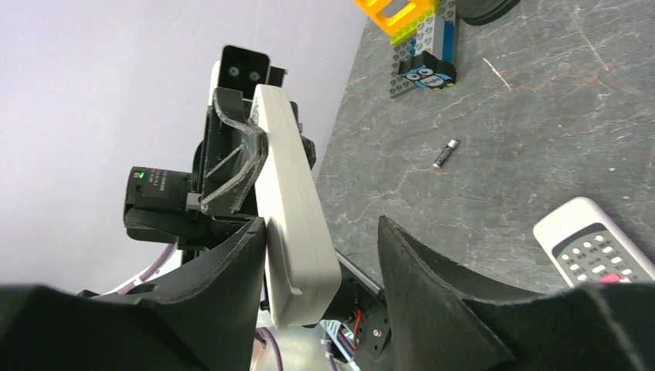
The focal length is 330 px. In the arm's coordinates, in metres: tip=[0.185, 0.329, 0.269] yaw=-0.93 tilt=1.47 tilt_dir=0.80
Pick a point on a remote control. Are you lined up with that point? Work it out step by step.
Remote control: at (594, 255)
Spot straight below the gripper: (322, 224)
Offset right in the image ≈ 0.014 m
Offset up in the image ≈ 0.020 m (measured parallel to the ground, though from here the point appears below the landing spot)
Image right, in the arm's axes = (cos(yaw), sin(yaw)) = (cos(-0.93), sin(-0.93)) = (0.598, -0.802)
Image up, in the arm's axes = (-sin(yaw), cos(yaw)) = (0.802, 0.598)
Move = offset right × image right + offset up × image up = 0.014 × (0.598, -0.802) + 0.020 × (0.802, 0.598) = (0.024, 0.001) m
New position = tip + move = (0.185, 0.329) + (0.024, 0.001) = (0.209, 0.330) m
Distance to move = √(0.024² + 0.001²) = 0.024 m
Lined up (within 0.02 m)? 0.024 ≥ 0.02, so no
